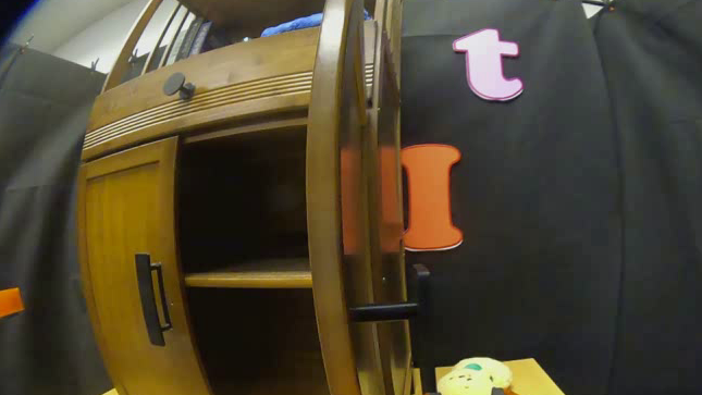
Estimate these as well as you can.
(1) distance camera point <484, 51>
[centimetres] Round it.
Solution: 91 cm
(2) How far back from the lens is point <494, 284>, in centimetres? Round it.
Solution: 81 cm
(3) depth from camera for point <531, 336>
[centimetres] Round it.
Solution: 77 cm
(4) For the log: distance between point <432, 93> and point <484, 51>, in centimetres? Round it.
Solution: 24 cm
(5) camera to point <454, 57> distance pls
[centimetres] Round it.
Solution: 91 cm
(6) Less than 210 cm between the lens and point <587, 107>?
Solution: Yes
